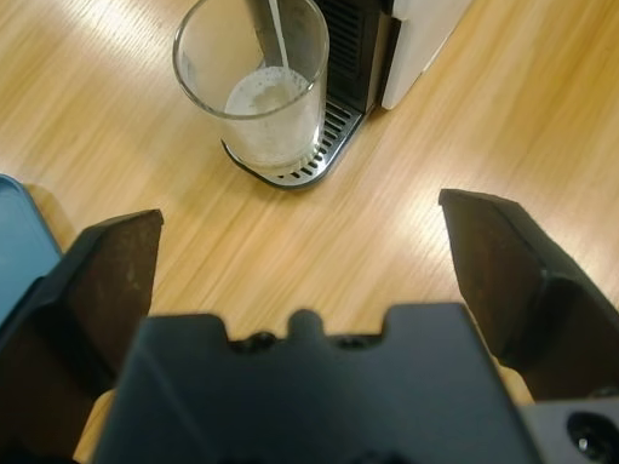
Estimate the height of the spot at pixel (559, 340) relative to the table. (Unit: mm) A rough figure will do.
Its height is 172 mm.
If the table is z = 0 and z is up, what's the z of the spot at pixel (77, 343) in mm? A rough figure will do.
Its height is 177 mm.
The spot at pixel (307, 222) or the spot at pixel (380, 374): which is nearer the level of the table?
The spot at pixel (307, 222) is lower.
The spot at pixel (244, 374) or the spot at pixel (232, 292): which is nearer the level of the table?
It's the spot at pixel (232, 292).
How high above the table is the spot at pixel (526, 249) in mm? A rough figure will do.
Its height is 171 mm.
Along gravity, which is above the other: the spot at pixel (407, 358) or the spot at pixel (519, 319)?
It's the spot at pixel (407, 358).
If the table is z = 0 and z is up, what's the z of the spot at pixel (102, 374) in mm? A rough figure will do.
Its height is 169 mm.
